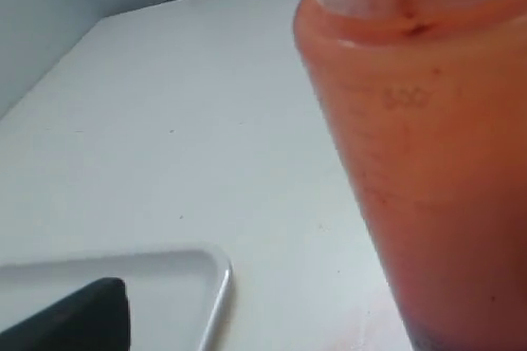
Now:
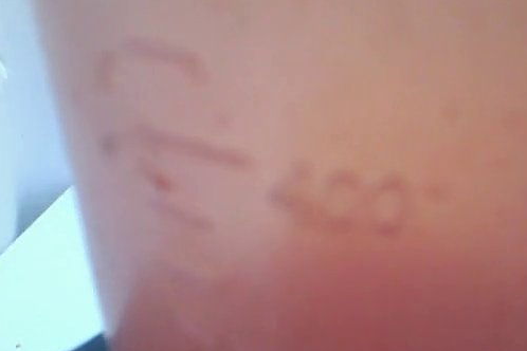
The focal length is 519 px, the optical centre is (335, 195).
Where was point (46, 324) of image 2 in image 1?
out of view
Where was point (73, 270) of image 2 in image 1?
out of view
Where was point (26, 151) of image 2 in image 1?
out of view
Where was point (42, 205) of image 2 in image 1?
out of view
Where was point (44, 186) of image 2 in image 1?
out of view
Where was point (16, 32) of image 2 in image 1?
out of view
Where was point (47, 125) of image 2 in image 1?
out of view
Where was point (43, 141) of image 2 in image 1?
out of view
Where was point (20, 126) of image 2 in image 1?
out of view
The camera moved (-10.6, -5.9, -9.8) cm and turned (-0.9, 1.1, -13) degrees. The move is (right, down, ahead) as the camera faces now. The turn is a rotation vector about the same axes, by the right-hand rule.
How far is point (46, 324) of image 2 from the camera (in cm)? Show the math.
In image 1: out of view, so can't triangulate
Estimated depth: about 39.9 cm
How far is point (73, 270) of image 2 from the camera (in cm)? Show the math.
In image 1: out of view, so can't triangulate
Estimated depth: about 43.9 cm
